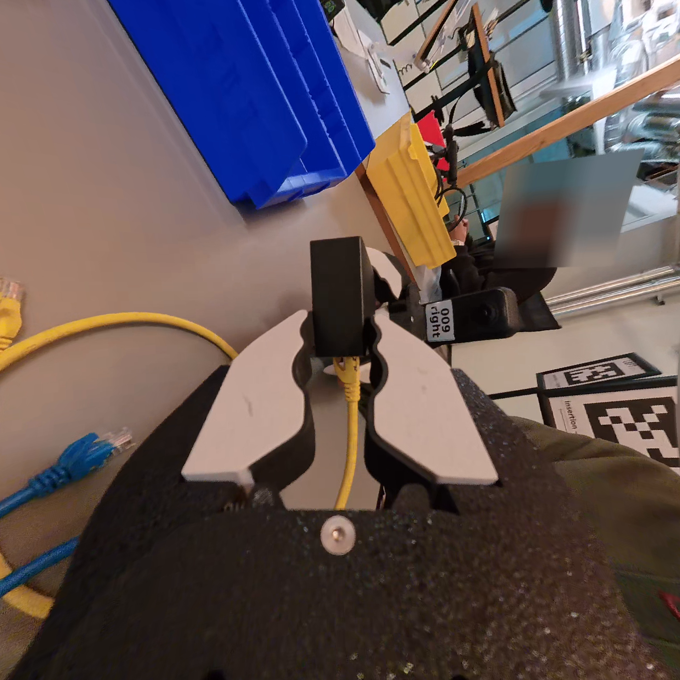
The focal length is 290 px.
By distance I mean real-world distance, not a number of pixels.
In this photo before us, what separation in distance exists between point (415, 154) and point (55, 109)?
0.738m

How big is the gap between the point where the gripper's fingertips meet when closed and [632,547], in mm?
422

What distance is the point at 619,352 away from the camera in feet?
9.442

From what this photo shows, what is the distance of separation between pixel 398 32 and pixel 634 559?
22.560ft

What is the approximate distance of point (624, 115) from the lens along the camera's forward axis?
3.430 m

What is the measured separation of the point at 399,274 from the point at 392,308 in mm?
31

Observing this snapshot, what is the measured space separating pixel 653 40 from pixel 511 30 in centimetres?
280.0

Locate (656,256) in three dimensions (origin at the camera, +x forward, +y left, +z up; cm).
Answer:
(314.7, -348.6, 91.6)

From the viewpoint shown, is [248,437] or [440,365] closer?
[248,437]

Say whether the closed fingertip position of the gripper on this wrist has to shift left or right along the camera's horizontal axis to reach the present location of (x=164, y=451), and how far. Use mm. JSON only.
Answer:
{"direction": "left", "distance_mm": 41}

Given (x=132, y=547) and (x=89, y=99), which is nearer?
(x=132, y=547)

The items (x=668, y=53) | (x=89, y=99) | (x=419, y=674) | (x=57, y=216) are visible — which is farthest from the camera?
(x=668, y=53)

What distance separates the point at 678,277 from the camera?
9.498ft

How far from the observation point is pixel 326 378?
13.09 inches

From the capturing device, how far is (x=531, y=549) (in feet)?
0.166

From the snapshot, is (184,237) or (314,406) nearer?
(184,237)

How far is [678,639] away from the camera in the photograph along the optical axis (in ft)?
0.829

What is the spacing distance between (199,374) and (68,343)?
0.243 ft

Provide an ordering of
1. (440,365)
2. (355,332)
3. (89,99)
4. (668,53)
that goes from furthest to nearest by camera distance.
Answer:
(668,53), (89,99), (355,332), (440,365)

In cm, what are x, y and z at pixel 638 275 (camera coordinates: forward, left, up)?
(314.3, -328.7, 71.6)

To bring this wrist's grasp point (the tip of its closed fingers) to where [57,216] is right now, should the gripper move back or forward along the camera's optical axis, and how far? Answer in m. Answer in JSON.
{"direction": "forward", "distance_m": 0.019}

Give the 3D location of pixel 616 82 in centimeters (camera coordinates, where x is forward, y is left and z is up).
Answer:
(349.7, -338.4, 315.8)

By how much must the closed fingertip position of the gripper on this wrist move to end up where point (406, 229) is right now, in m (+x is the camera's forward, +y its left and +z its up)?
(0.523, -0.154, 0.247)

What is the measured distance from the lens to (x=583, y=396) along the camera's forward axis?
720 mm

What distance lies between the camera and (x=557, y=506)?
0.057m

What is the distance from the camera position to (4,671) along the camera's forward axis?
0.370ft

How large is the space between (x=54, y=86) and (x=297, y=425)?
0.264 m
